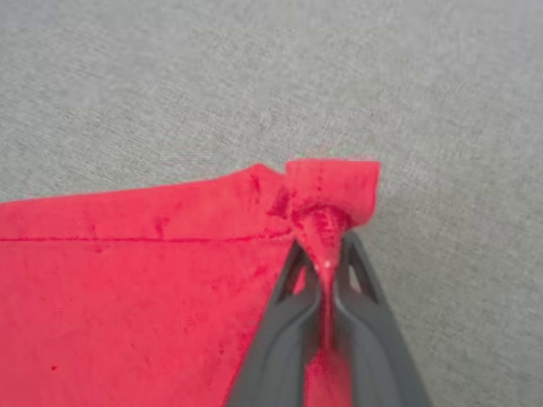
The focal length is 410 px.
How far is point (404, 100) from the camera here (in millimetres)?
210

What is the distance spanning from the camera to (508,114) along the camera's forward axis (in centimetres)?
20.1

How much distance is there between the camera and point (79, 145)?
0.229 metres

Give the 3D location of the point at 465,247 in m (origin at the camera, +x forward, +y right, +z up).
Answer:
(0.181, 0.090, -0.020)

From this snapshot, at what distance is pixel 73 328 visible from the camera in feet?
0.601

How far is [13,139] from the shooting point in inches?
9.31

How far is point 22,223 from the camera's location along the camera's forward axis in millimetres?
203

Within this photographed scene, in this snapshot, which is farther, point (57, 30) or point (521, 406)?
point (57, 30)

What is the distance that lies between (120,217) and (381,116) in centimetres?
13.6

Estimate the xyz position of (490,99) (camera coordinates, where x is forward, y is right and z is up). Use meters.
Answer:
(0.205, 0.115, 0.055)

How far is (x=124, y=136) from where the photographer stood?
226mm

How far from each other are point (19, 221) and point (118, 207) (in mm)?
49

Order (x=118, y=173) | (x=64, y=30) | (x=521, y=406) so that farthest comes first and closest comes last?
(x=64, y=30) > (x=118, y=173) > (x=521, y=406)

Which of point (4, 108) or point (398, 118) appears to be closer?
point (398, 118)

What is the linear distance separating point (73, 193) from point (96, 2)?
12.2 centimetres

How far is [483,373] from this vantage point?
164 millimetres

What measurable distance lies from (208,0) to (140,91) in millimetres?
71

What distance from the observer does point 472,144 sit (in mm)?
197

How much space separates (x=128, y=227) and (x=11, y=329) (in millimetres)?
67

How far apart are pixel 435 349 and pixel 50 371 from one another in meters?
0.165

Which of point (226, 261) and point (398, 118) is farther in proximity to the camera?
point (398, 118)

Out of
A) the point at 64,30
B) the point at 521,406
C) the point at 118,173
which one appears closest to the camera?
the point at 521,406

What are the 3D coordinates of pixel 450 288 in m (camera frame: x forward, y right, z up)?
(0.176, 0.081, -0.039)
